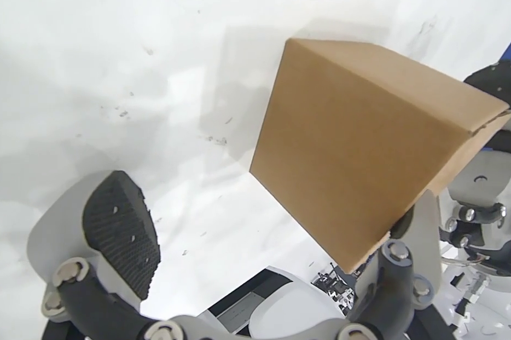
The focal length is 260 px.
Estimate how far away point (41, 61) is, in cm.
6.2
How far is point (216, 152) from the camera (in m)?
0.130
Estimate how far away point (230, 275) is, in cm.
26.3
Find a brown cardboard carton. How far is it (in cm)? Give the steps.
Pixel: (361, 128)
Endpoints: (287, 42), (426, 188)
Apparent span = √((426 − 287)² + (188 − 42)²) = 202 px
True span ≈ 8.1 cm
Distance from the camera = focal length × true span ÷ apparent span = 260 × 8.1 ÷ 202 = 10.4 cm
